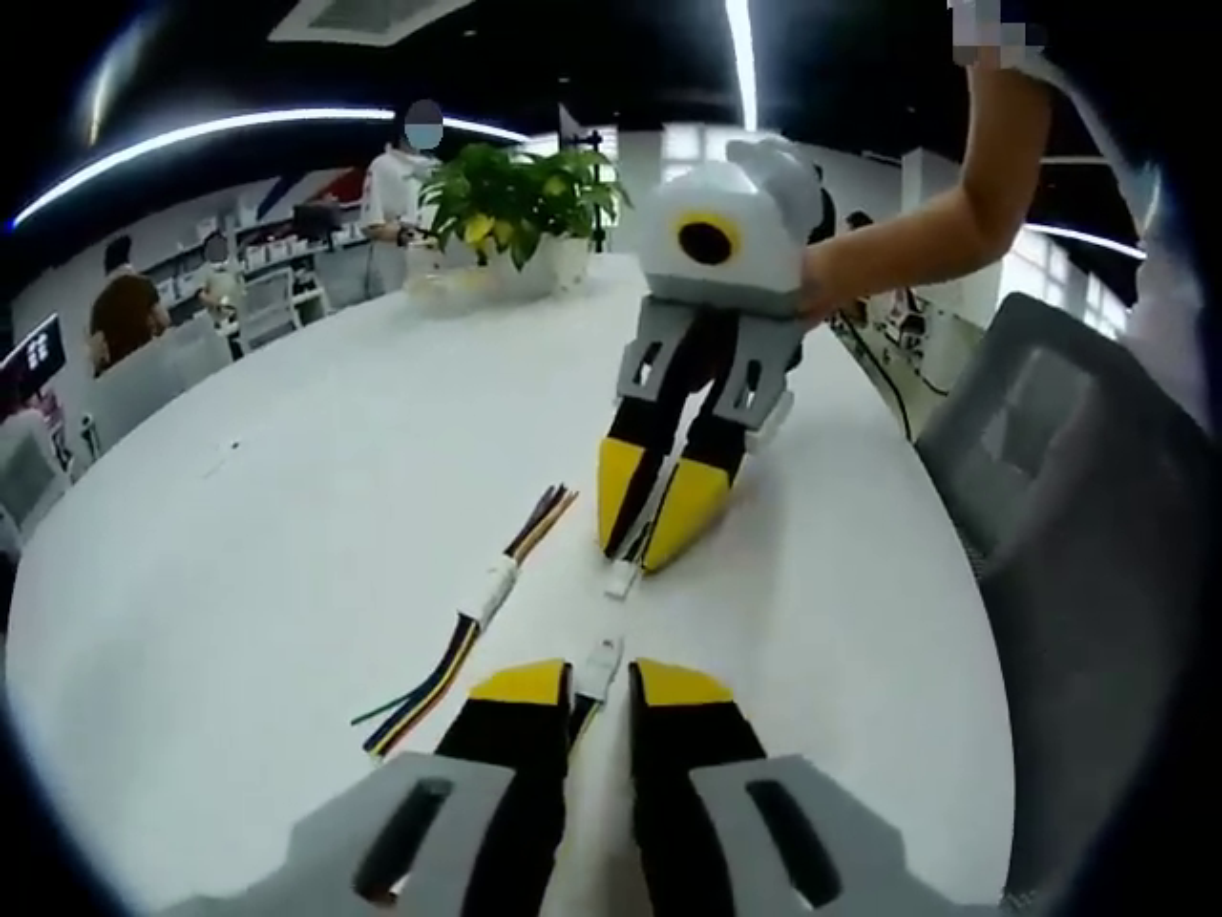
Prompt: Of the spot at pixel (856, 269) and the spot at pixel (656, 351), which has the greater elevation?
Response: the spot at pixel (856, 269)

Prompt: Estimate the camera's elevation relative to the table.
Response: 13.4 cm

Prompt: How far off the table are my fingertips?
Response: 2.2 cm

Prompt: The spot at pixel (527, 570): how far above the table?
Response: 0.0 cm

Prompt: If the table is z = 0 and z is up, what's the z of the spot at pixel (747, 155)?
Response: 17.6 cm

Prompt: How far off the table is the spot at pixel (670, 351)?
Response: 7.6 cm

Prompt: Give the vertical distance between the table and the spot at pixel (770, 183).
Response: 16.1 cm

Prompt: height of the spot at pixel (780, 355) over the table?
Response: 8.3 cm

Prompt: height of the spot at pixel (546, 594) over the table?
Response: 0.0 cm

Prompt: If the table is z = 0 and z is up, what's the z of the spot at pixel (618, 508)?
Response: 2.5 cm

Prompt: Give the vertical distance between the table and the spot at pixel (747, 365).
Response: 7.7 cm

